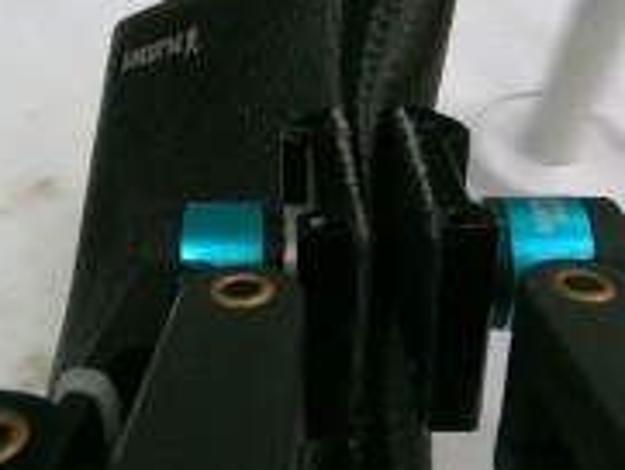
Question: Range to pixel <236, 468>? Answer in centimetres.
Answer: I'd estimate 5.4 cm.

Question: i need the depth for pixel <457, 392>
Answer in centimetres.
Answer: It's 9.3 cm away.

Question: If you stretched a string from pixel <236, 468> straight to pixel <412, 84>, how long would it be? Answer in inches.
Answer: Around 3.0 in, point to point.

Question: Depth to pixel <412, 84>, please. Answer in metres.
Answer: Looks like 0.116 m.

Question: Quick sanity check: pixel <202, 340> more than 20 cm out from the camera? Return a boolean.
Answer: False

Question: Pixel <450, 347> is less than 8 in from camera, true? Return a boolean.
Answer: True

